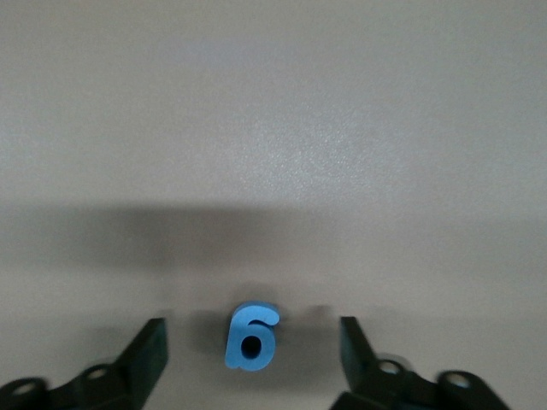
Query: how far away is the single letter seen at (251, 336) from the camera in this shot
Use centimetres. Roughly is fine. Answer in JSON.
Result: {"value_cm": 16}
Query: From the camera, how far is the spot at pixel (320, 124) (centimetres)? Roughly is fine. Answer in JSON.
Result: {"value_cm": 16}
Query: Report the depth value at the spot at pixel (310, 239). Use centimetres. Roughly is fine. Answer in JSON.
Result: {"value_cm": 17}
Query: Estimate how far the single letter seen at (251, 336) lies from the spot at pixel (73, 202) in the physical scene. Use centimetres. Roughly is fine. Answer in JSON.
Result: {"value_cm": 11}
Query: Now find how far the spot at pixel (162, 44) is from the spot at pixel (310, 239). Use centimetres. Roughly is fine. Answer in JSON.
Result: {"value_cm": 12}
Query: i need the depth for the spot at pixel (53, 249)
Use centimetres. Roughly is fine. Answer in JSON.
Result: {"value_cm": 16}
